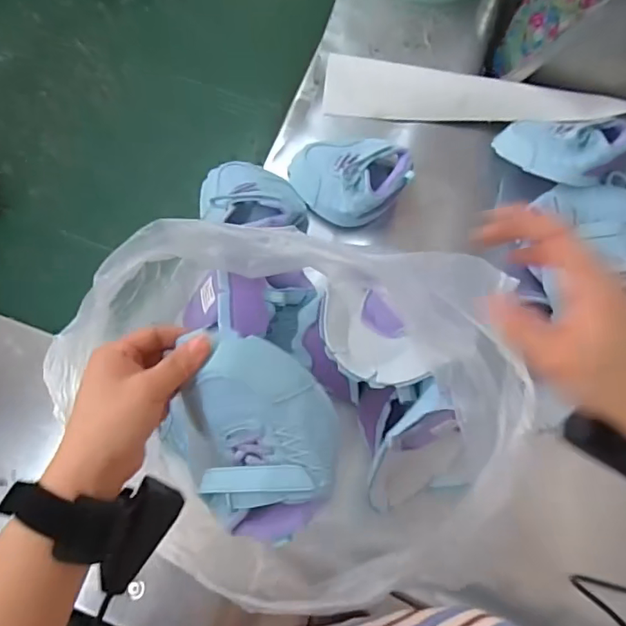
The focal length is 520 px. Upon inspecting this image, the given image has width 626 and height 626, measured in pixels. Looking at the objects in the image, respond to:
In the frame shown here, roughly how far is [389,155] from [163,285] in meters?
0.332

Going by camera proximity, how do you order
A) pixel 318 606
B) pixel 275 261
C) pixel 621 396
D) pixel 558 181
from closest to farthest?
pixel 621 396 → pixel 318 606 → pixel 275 261 → pixel 558 181

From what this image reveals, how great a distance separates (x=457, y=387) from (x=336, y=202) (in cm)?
31.3

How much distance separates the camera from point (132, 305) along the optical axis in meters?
0.515

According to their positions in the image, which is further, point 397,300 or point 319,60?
point 319,60

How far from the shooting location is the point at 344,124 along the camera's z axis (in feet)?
2.446

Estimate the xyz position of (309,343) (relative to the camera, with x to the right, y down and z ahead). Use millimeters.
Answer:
(-4, 32, 534)

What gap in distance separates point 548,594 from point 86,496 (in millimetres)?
459

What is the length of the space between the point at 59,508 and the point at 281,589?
8.78 inches

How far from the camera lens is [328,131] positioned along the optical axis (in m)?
0.745

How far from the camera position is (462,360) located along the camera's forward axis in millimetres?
441

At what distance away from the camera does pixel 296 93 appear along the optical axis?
2.509ft

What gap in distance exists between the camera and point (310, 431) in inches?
15.12

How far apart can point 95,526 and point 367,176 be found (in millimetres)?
475

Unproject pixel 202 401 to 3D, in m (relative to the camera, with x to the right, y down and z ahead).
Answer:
(-0.077, 0.061, 0.358)

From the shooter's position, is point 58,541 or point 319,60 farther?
point 319,60

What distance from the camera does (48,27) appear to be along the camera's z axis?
2.606ft

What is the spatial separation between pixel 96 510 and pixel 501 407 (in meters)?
0.304

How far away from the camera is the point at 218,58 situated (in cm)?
81.5

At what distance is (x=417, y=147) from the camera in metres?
0.723

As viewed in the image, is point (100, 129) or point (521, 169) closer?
point (521, 169)

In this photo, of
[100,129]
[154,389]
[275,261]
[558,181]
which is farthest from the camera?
[100,129]

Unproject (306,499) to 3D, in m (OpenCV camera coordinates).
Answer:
(-0.005, 0.132, 0.369)
